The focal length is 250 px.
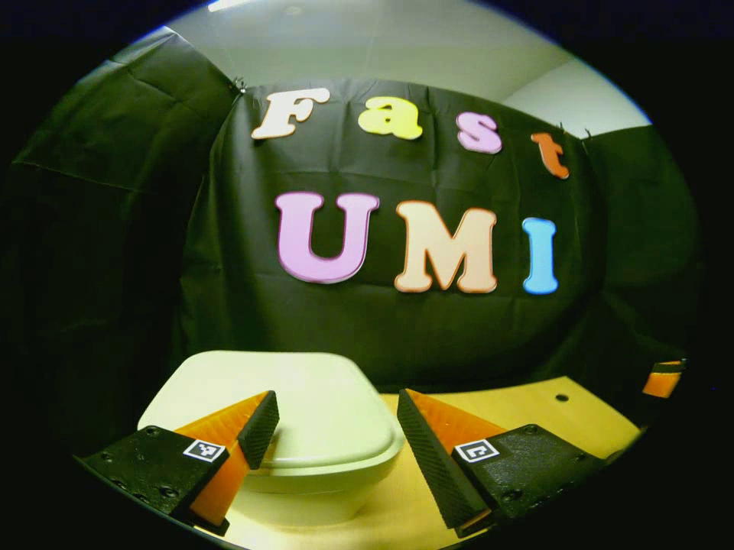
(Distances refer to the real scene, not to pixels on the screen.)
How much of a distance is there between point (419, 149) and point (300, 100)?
0.507 metres

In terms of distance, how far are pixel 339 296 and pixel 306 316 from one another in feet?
0.408

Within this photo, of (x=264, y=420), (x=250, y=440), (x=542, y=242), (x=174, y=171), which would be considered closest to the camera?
(x=250, y=440)

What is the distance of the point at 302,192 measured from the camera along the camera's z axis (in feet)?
2.226

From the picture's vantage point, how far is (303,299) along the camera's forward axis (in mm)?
696

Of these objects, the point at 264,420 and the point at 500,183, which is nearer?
the point at 264,420

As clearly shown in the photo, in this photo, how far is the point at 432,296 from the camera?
2.287ft

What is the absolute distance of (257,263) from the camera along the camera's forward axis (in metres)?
0.686

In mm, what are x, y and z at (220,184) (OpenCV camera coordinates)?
(-501, -365, 676)

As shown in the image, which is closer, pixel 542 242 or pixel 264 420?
pixel 264 420

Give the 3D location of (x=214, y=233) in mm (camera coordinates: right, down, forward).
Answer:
(-510, -163, 688)

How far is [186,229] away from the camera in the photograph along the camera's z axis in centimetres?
64.0

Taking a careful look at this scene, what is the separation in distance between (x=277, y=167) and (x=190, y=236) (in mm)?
399

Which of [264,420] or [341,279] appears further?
[341,279]

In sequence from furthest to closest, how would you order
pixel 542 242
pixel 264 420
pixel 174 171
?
pixel 542 242, pixel 174 171, pixel 264 420

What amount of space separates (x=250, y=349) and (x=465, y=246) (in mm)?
791

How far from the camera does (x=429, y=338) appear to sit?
2.307ft

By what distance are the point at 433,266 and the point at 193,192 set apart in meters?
0.841

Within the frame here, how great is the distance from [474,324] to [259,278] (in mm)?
691

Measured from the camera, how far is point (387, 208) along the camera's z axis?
68.8 cm

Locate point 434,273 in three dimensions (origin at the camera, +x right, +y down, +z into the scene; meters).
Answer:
(0.201, -0.004, 0.697)

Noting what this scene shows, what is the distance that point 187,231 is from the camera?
64.4 cm

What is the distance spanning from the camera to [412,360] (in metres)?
0.708
